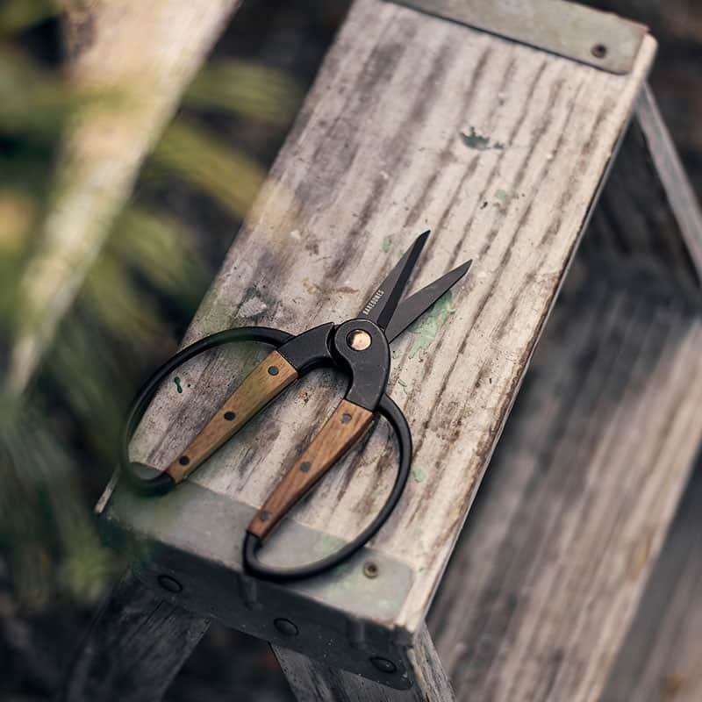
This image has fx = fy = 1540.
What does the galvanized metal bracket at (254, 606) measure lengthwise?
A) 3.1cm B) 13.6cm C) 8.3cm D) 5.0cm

B

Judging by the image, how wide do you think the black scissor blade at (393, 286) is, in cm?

0.9cm

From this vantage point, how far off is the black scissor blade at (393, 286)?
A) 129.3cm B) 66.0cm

B

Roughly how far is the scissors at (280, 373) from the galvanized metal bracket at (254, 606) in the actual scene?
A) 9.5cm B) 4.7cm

A

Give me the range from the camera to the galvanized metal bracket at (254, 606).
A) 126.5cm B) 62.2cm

B

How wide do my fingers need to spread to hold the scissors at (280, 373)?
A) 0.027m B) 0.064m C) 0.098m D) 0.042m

C

